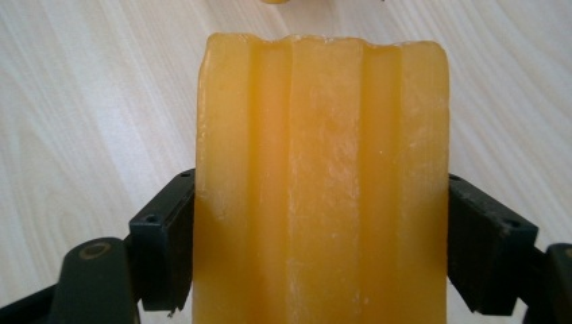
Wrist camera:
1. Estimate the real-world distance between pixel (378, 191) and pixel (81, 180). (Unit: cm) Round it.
Around 16 cm.
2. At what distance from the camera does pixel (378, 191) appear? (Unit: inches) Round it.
Somewhere near 3 in.
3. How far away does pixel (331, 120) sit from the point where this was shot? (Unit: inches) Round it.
I'd say 3 in.
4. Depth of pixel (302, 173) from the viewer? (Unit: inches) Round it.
3 in.
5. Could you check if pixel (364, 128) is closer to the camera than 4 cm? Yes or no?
No
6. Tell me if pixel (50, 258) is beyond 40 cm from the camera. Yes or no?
No
